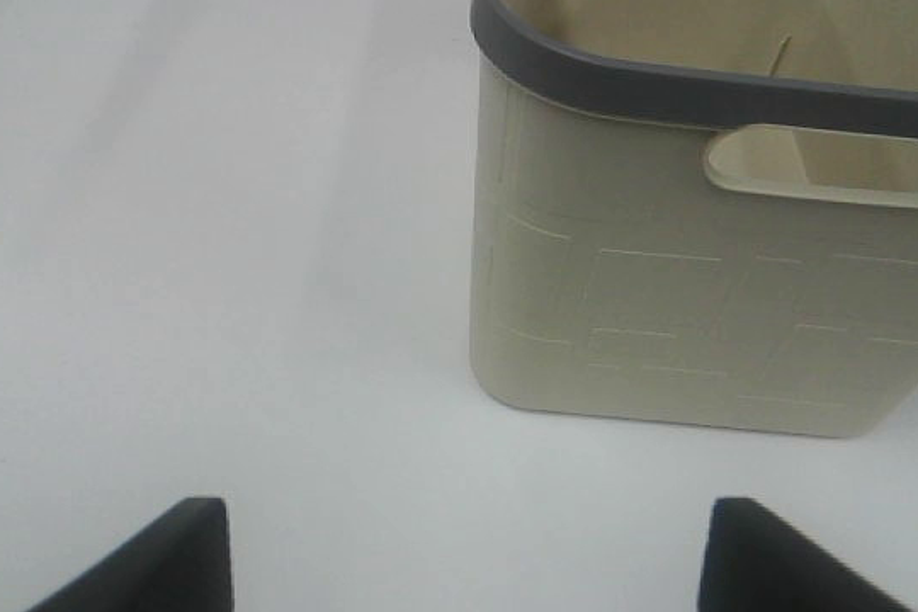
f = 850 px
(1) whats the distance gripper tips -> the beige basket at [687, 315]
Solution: 0.245 m
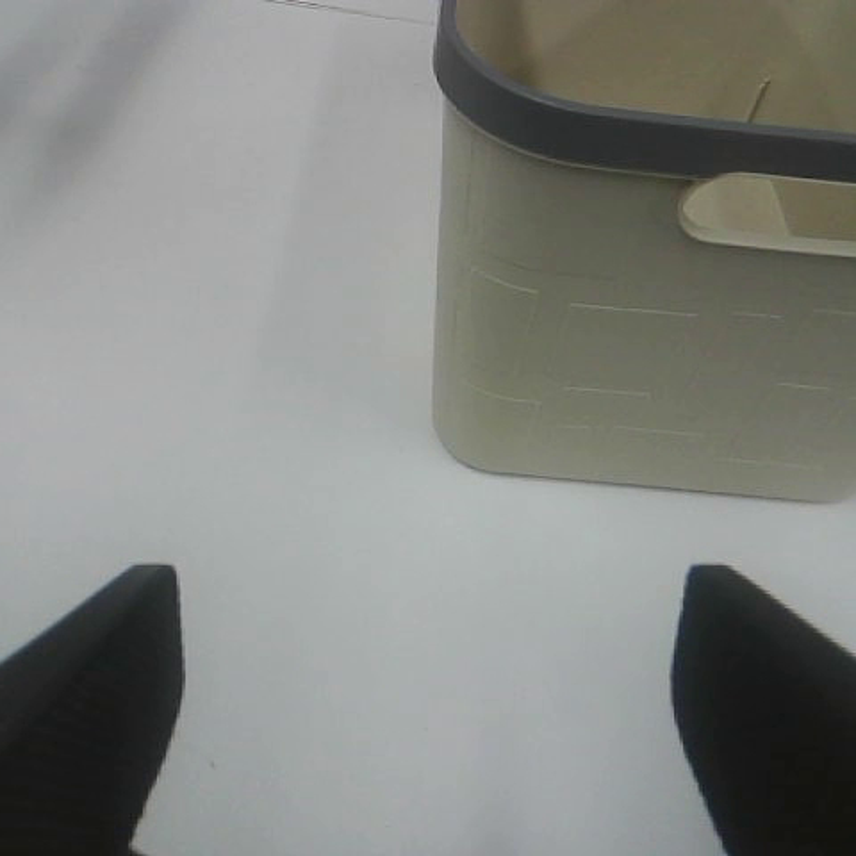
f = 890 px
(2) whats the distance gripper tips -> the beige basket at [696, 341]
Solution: 0.233 m
